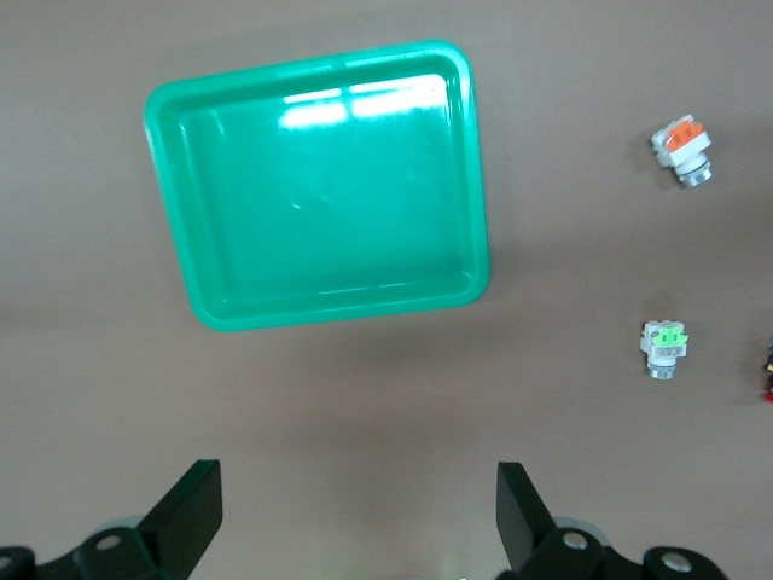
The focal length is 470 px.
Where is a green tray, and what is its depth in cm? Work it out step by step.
Location: (314, 193)
Endpoints: (168, 216), (481, 168)
Apparent span = sqrt((481 - 168)^2 + (216 - 168)^2) = 317 px
Real span: about 33.5 cm
Distance from the camera = focal length * real span / apparent span = 470 * 33.5 / 317 = 49.7 cm
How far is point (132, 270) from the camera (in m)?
0.552
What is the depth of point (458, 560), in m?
0.644
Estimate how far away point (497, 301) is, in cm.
53.5
